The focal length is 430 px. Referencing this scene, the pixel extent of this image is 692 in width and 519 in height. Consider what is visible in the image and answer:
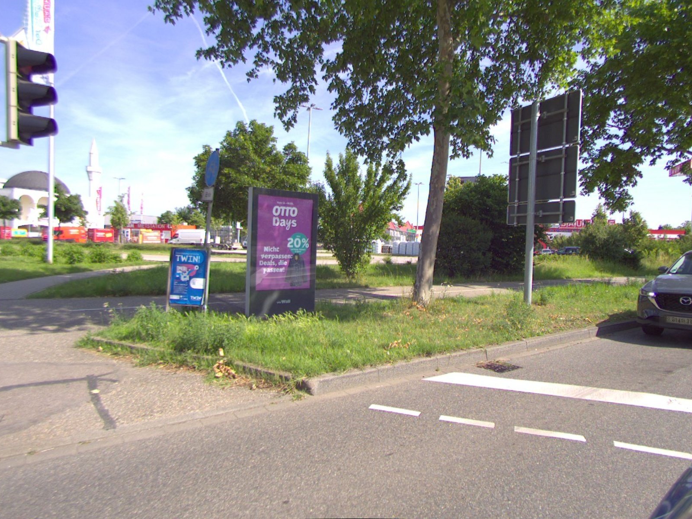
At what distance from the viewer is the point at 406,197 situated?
1646 centimetres

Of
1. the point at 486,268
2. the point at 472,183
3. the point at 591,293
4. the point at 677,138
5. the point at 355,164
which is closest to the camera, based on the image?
the point at 591,293

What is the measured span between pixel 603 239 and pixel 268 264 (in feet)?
93.2

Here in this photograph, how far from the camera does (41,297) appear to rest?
979cm

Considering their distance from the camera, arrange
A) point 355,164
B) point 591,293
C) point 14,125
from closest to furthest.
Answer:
point 14,125, point 591,293, point 355,164

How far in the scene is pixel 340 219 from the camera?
1515 cm

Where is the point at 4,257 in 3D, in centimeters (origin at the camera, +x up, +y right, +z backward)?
(8, -1521, -1955)

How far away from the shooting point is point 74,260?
58.0 ft

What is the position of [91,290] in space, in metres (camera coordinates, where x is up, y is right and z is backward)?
(-0.71, -6.05, -10.38)

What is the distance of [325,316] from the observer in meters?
7.78

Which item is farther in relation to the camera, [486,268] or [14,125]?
[486,268]

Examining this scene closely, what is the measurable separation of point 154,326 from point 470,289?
1137 cm

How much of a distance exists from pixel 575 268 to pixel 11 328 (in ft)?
82.3

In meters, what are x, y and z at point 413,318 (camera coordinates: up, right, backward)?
(-0.98, 1.17, -7.34)

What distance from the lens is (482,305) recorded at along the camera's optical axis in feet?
33.0

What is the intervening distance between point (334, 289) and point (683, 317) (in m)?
8.78

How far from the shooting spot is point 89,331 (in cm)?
623

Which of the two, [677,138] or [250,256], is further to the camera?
[677,138]

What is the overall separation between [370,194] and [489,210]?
7.57 meters

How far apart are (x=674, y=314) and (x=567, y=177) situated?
3747 millimetres

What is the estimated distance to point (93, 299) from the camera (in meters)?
9.84

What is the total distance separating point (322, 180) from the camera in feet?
55.4

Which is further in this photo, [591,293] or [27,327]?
[591,293]
